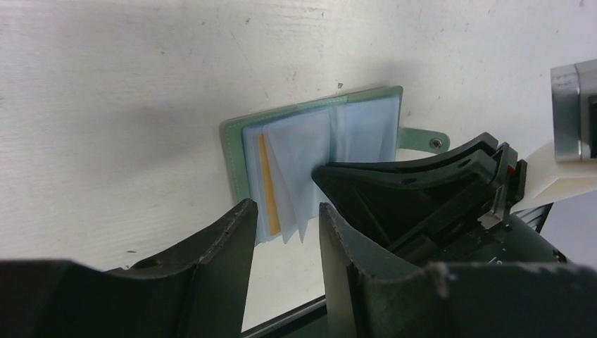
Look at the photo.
Query: Please report the distance between the lens and the surface at (162, 223).
[A] 4.5 cm
[B] 2.2 cm
[C] 19.9 cm
[D] 9.5 cm
Result: C
Query: Work out how far the surface at (374, 217) is from the camera's viewpoint.
[A] 39.5 cm
[B] 11.2 cm
[C] 21.1 cm
[D] 6.0 cm
Result: C
Query: For this image, determine the depth of the surface at (79, 161).
[A] 8.6 cm
[B] 16.0 cm
Result: B
Query: Please estimate how far the surface at (79, 161) lies from the surface at (515, 182).
[A] 23.1 cm
[B] 3.5 cm
[C] 6.5 cm
[D] 12.3 cm
Result: A
Query: ok so the surface at (288, 286) and the surface at (515, 182), which one is further away from the camera in this shot
[A] the surface at (515, 182)
[B] the surface at (288, 286)
Result: B
Query: Give me the range from the camera to the surface at (569, 167).
[A] 13.4 cm
[B] 28.4 cm
[C] 60.2 cm
[D] 6.3 cm
Result: A
Query: Estimate depth: the surface at (154, 222).
[A] 3.6 cm
[B] 6.4 cm
[C] 11.2 cm
[D] 19.6 cm
Result: D
Query: Please determine how far apart the surface at (162, 223) and the surface at (374, 217) are.
[A] 14.3 cm
[B] 6.3 cm
[C] 21.5 cm
[D] 9.5 cm
Result: A
